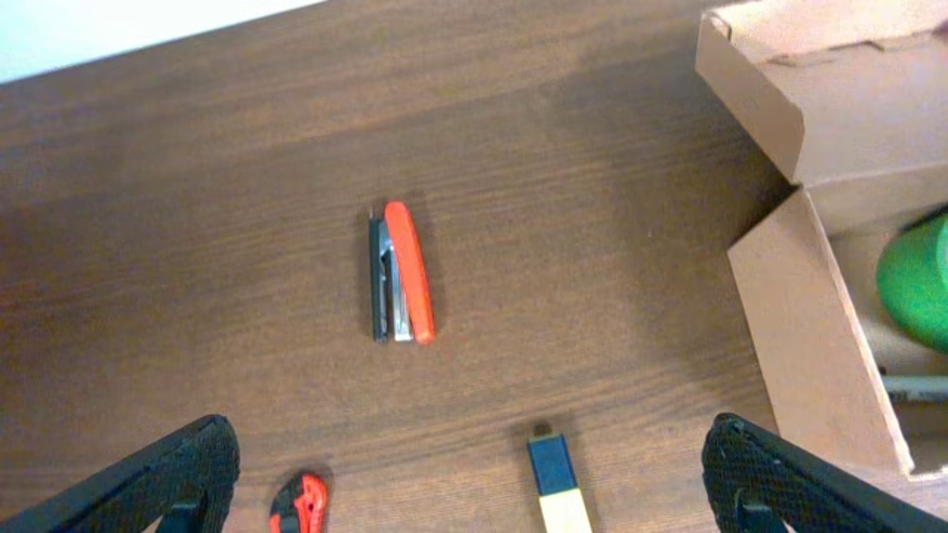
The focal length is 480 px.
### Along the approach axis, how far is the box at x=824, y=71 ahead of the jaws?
24 centimetres.

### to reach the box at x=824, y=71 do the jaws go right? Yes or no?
Yes.

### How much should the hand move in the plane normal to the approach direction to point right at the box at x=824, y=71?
Right 21 centimetres; up 5 centimetres.

